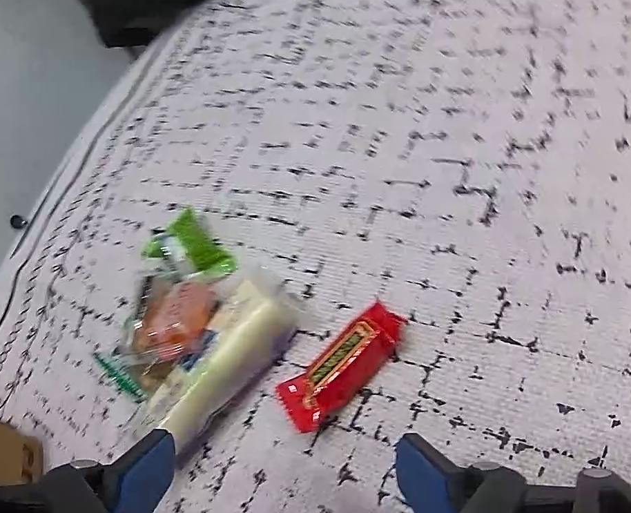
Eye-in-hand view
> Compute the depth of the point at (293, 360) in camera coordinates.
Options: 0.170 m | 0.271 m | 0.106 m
0.271 m
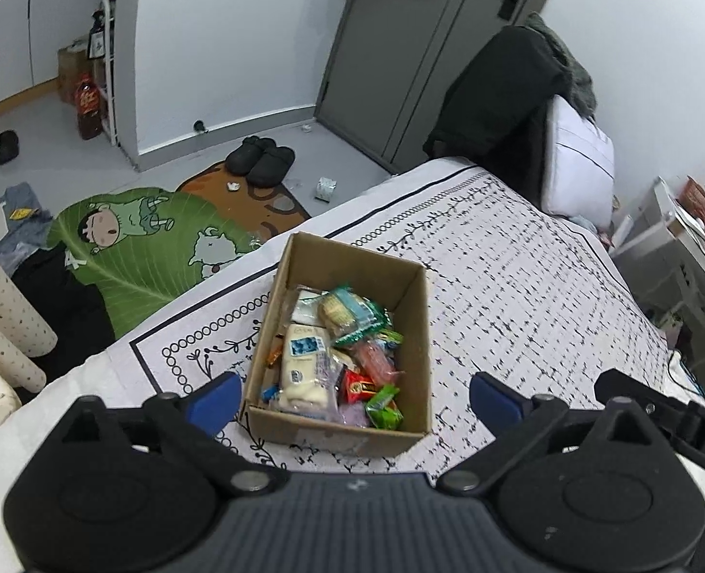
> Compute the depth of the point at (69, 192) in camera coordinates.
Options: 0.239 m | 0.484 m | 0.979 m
0.979 m
